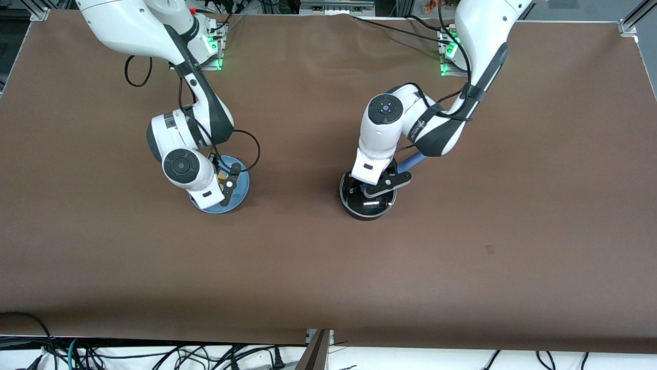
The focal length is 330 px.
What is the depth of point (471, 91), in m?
0.649
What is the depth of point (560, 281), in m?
1.011
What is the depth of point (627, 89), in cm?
123.5
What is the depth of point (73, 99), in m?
1.218
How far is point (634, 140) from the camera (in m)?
1.167
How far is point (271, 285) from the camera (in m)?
1.004
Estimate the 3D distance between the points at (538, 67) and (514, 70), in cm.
9.3
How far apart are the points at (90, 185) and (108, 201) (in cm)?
9.2
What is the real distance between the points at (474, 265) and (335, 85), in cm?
76.8
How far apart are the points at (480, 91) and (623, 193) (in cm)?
85.1
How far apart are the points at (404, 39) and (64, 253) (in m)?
1.381
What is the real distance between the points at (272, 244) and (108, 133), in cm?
70.9
